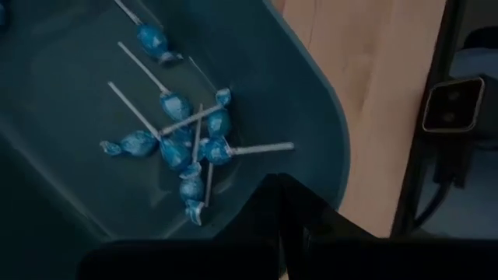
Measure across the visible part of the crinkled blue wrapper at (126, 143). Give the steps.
Actual span ≈ 4.1 cm
Opposite edges: (100, 143), (157, 143)
Span in pixels = 157 - 100 = 57 px
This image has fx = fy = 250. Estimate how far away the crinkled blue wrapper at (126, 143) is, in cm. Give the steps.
Depth = focal length × actual span / span in pixels = 250 × 4.1 / 57 = 18.0 cm
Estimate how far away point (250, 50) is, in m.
0.128
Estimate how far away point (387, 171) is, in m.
0.231
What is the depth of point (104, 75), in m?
0.191
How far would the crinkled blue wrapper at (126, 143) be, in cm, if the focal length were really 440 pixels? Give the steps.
Depth = focal length × actual span / span in pixels = 440 × 4.1 / 57 = 31.6 cm
